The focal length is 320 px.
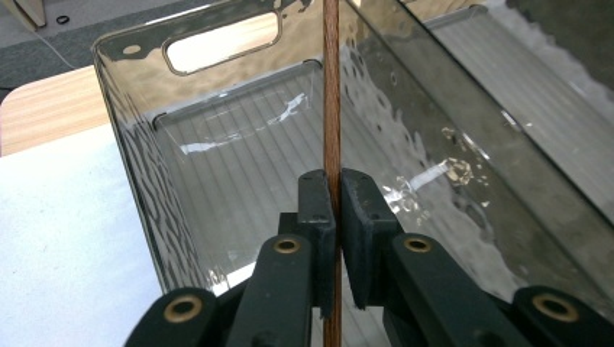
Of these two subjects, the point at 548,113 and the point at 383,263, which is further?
the point at 548,113

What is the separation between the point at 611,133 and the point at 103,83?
1.168 feet

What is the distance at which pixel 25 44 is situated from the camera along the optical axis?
1.198 m

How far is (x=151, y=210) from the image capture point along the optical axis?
5.81 inches

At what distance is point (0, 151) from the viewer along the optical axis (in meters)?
0.242

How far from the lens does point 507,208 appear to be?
0.147 metres

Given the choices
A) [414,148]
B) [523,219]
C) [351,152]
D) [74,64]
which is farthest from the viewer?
[74,64]

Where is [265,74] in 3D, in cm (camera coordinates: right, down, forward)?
(-3.5, -8.5, 26.7)

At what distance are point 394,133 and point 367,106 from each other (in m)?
0.034

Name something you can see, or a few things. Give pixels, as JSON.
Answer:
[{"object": "chopstick", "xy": [332, 87]}]

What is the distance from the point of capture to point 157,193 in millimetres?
172

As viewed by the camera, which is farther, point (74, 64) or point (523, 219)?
point (74, 64)

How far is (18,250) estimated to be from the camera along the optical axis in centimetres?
20.4

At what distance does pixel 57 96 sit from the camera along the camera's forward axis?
10.51 inches

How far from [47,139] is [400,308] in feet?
0.958

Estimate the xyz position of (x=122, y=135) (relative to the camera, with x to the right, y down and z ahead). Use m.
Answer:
(-0.092, -0.020, 0.156)

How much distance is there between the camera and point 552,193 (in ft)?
0.481

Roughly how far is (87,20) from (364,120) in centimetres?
150.2
